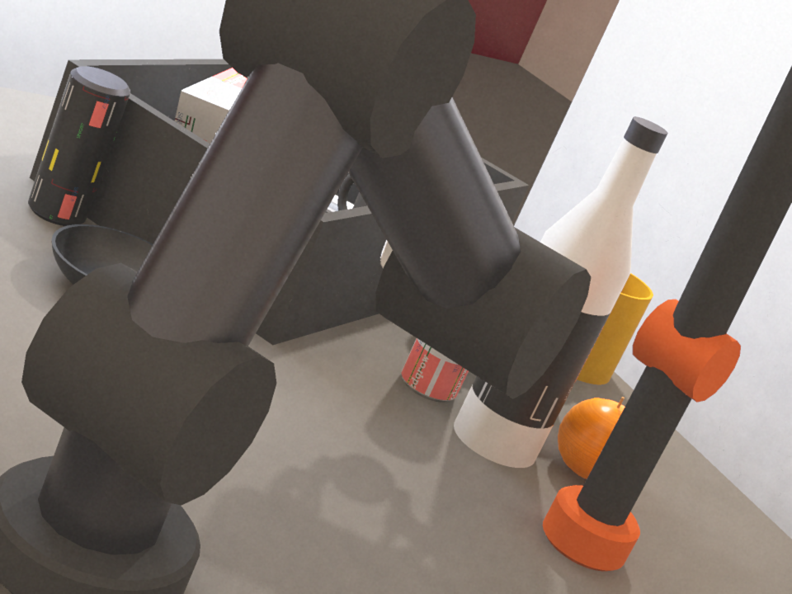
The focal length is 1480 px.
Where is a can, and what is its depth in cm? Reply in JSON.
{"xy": [78, 146], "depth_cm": 126.9}
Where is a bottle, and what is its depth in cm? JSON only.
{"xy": [609, 267], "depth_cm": 116.3}
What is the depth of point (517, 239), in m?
0.943
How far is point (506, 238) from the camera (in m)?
0.922
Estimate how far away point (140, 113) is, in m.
1.293
